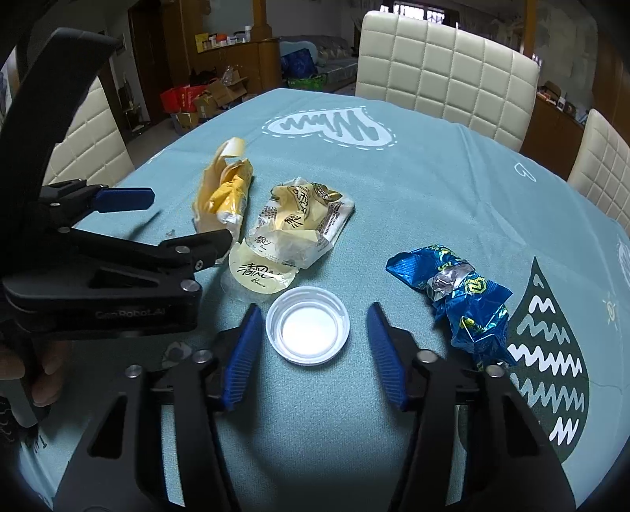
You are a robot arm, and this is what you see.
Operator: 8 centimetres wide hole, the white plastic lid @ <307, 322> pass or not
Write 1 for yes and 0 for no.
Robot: 1
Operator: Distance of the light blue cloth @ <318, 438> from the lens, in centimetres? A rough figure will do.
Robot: Somewhere near 9 centimetres.
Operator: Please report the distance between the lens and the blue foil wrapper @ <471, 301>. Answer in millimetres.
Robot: Maybe 94 millimetres.
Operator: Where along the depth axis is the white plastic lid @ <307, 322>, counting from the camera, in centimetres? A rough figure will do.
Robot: I'd say 12 centimetres.
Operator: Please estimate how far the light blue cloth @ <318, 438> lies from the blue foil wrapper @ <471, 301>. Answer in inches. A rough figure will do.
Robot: My estimate is 4 inches.
